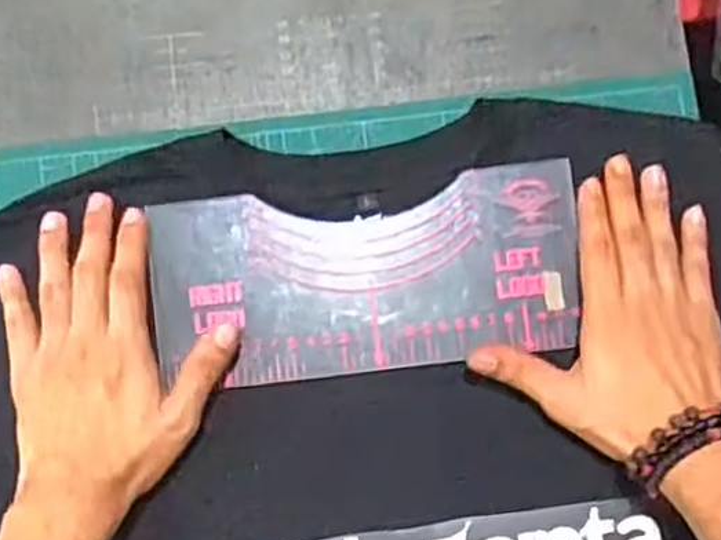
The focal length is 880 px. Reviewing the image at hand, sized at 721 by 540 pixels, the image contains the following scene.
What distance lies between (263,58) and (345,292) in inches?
6.29

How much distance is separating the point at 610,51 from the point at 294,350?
272 mm

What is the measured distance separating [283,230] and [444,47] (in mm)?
155

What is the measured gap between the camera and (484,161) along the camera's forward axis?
0.545 m

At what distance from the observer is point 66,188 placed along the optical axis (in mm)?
535

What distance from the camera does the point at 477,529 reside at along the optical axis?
1.640ft

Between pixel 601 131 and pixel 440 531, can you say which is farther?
pixel 601 131

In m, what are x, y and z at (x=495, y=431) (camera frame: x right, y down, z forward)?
(0.080, 0.097, 0.516)

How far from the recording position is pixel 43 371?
490mm

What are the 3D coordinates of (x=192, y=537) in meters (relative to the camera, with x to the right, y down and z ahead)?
(-0.098, 0.156, 0.498)

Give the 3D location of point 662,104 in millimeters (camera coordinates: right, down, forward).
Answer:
(187, -102, 556)

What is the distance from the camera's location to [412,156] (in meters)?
0.544

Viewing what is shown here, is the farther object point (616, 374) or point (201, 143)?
point (201, 143)

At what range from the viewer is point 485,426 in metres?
0.516

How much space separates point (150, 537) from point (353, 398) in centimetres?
14.2

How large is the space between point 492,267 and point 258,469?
184mm

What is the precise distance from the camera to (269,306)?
1.726 feet

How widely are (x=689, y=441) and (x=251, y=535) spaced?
25.2 centimetres

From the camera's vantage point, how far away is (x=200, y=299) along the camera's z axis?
1.712 ft

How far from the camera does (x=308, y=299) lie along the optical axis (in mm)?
526
